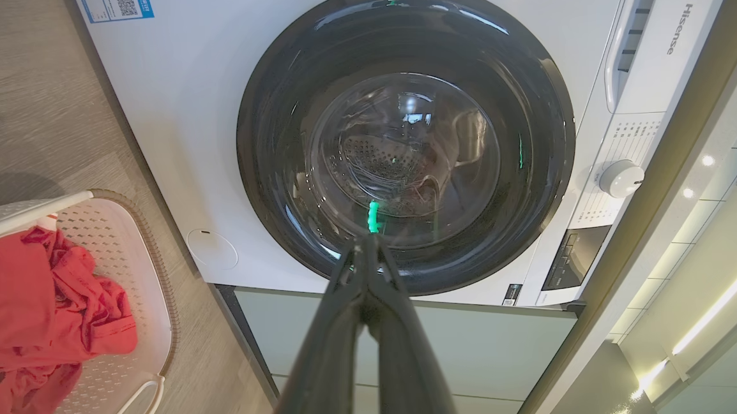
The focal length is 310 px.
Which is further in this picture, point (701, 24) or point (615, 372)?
point (615, 372)

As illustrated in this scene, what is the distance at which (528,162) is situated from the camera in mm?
413

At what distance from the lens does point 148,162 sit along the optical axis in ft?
1.823

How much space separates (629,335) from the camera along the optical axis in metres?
1.244

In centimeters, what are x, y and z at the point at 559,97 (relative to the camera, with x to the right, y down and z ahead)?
(22.2, -12.7, 35.7)

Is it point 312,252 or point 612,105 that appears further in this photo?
point 312,252

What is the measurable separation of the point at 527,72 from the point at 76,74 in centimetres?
62.4

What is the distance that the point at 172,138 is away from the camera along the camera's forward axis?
51.3 centimetres

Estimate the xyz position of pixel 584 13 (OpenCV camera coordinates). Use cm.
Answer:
(23.8, -21.5, 33.0)

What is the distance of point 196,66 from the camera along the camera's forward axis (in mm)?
439

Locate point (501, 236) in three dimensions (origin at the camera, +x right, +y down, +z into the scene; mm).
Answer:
(205, 45, 482)

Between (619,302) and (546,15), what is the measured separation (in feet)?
1.612

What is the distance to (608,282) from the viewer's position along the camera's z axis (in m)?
0.541

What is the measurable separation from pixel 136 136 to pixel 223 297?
1.431ft

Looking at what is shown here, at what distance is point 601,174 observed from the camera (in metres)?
0.430

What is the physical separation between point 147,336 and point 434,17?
1.911ft

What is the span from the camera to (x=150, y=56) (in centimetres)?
44.2

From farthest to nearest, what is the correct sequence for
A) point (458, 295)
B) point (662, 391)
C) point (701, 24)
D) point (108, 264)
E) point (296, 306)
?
1. point (662, 391)
2. point (296, 306)
3. point (458, 295)
4. point (108, 264)
5. point (701, 24)

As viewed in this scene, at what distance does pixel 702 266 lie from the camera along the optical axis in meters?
0.961

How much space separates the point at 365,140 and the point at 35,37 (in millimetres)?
464

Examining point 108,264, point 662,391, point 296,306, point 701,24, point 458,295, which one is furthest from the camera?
point 662,391

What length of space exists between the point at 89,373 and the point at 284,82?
0.488 meters
